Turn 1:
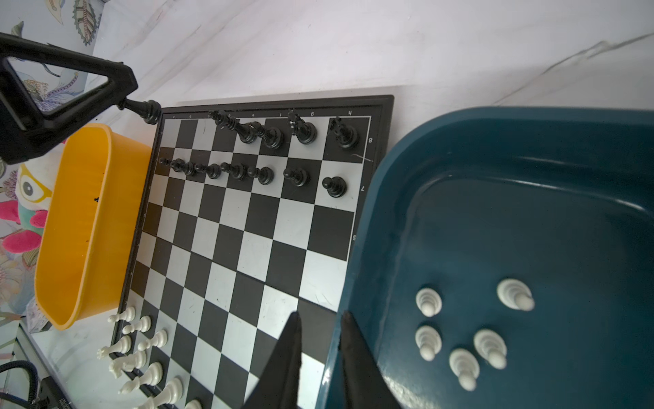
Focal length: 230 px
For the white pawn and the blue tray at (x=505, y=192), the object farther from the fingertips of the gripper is the white pawn.
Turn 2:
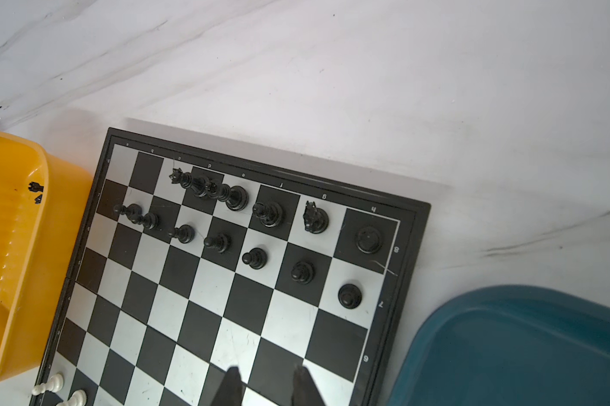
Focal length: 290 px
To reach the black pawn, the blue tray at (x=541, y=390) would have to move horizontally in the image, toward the left.
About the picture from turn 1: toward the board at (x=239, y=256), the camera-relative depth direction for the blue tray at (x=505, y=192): farther
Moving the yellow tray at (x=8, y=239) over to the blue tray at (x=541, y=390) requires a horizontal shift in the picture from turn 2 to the right.
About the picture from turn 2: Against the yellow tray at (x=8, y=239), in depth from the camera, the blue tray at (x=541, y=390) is closer.
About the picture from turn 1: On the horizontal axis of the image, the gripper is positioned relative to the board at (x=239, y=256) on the right.
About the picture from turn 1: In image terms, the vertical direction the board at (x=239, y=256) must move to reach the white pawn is down.
